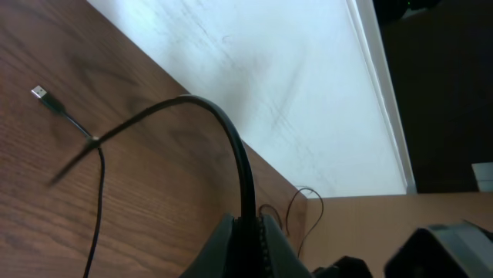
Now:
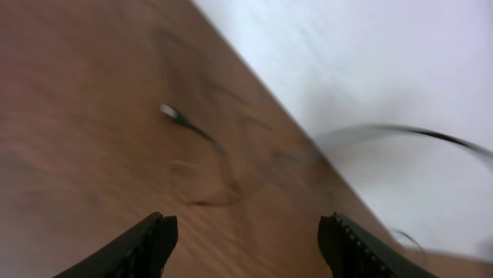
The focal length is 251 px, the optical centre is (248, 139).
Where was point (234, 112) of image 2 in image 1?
[119, 94]
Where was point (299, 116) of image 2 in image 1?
[197, 93]
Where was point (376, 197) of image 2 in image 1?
[281, 161]
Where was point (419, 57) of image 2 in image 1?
[292, 29]
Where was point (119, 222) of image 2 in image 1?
out of view
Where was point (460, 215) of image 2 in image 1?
[345, 165]
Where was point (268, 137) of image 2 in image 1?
[165, 117]
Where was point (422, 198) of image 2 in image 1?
[316, 157]
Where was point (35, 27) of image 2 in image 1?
out of view
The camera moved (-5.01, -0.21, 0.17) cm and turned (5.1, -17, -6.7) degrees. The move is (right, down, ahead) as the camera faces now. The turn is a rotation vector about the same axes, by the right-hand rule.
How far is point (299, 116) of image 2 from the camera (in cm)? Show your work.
Match in image 1: (197, 93)
Lens distortion: small
With the camera's turn undone = (197, 93) rotated by (-5.1, 17, 6.7) degrees = (277, 115)
Parallax in x = 277 - 299 = -22 px
Pixels from centre = 277 - 248 = 29 px
Depth = (focal length · move right - pixels from centre · move ahead) / parallax = (251 · (-5.01) - 29 · 0.17) / (-22) = (-1257.51 - 4.93) / (-22) = -1262.44 / (-22) = 57.4 cm
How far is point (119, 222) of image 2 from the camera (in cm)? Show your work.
Match in image 1: out of view, so can't triangulate
Estimated depth ≈ 32.3 cm
